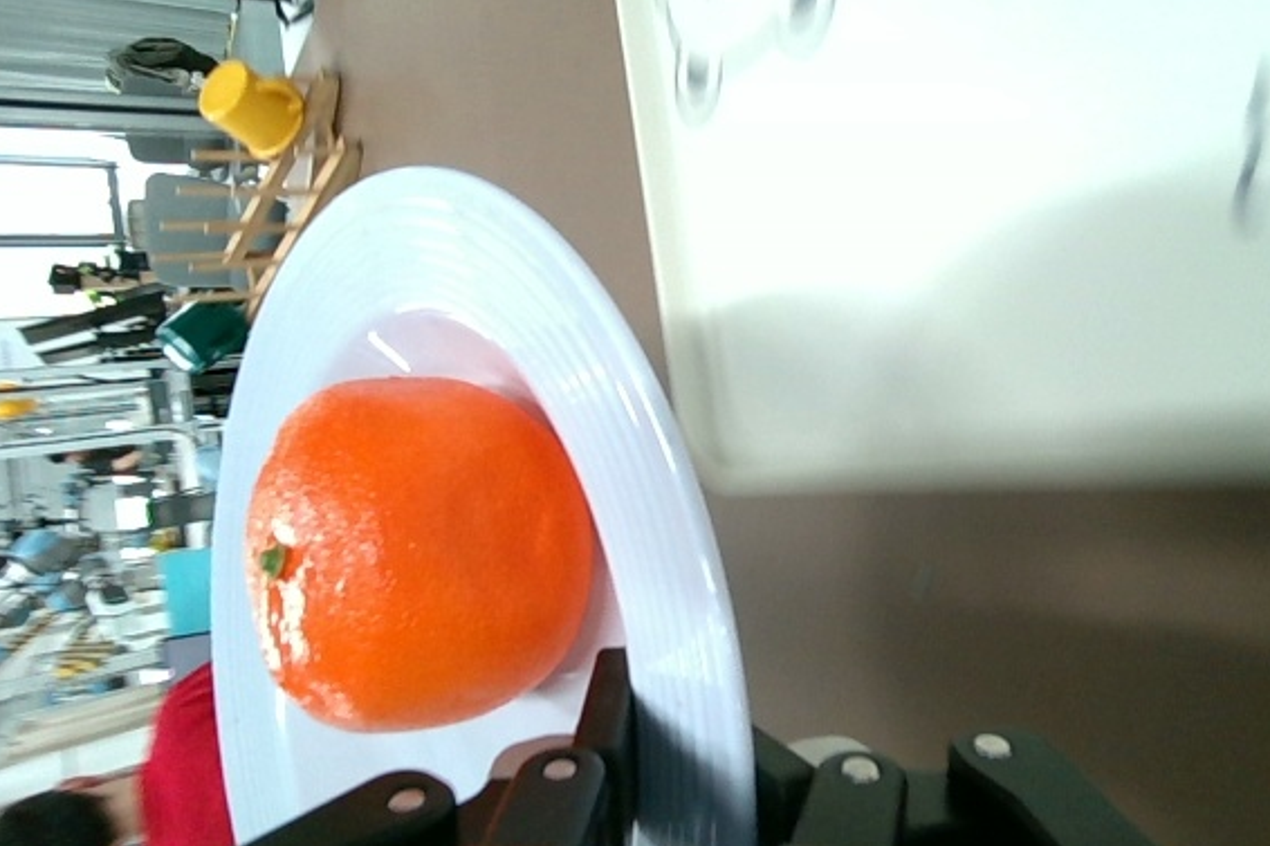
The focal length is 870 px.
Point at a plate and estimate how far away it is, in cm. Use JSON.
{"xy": [425, 274], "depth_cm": 18.3}
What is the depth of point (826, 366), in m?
0.312
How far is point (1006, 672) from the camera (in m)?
0.262
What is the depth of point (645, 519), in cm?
14.0
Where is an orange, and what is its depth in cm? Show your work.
Pixel: (420, 521)
Opposite edges: (420, 378), (420, 725)
Apparent span = 725 − 378 = 347 px
Actual span ≈ 7.3 cm
Depth = focal length × actual span / apparent span = 870 × 7.3 / 347 = 18.3 cm
